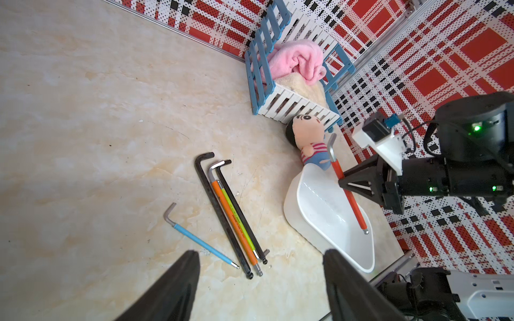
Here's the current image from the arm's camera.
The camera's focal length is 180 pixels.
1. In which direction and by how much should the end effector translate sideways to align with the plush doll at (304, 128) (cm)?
right by 12.9
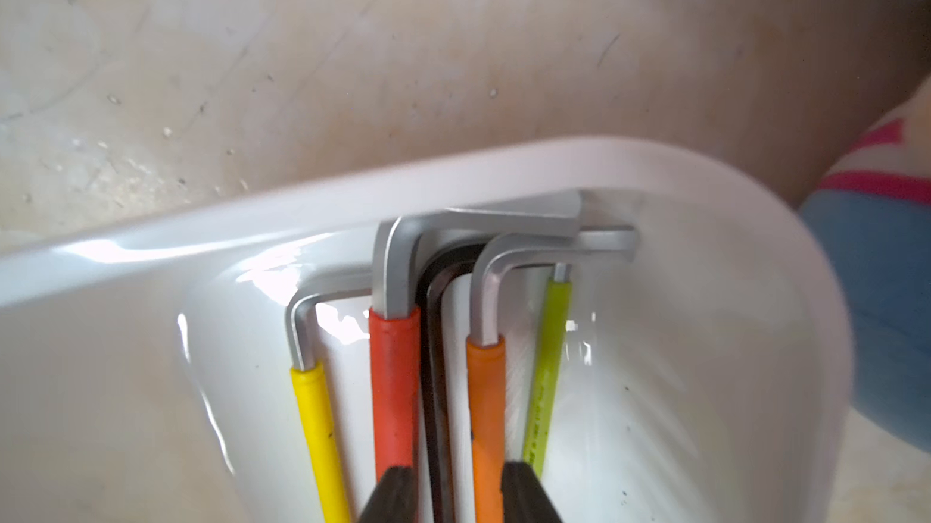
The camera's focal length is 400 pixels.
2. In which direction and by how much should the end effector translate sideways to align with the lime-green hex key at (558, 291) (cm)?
right by 3.2
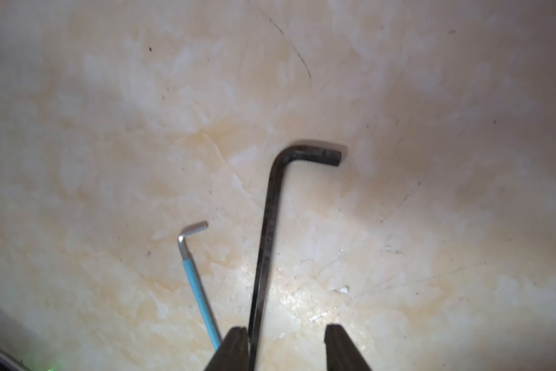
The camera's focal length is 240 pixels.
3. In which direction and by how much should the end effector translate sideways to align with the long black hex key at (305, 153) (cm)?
right by 1.6
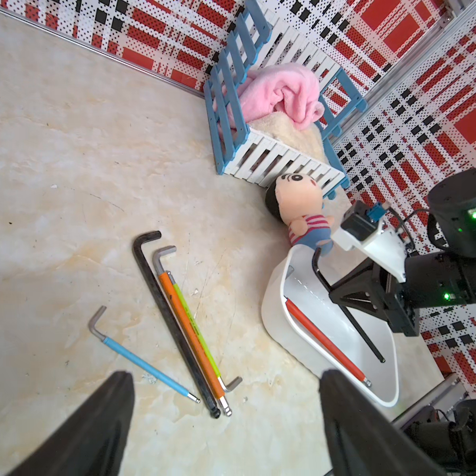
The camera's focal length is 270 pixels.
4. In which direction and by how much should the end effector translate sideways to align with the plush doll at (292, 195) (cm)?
right by 13.5
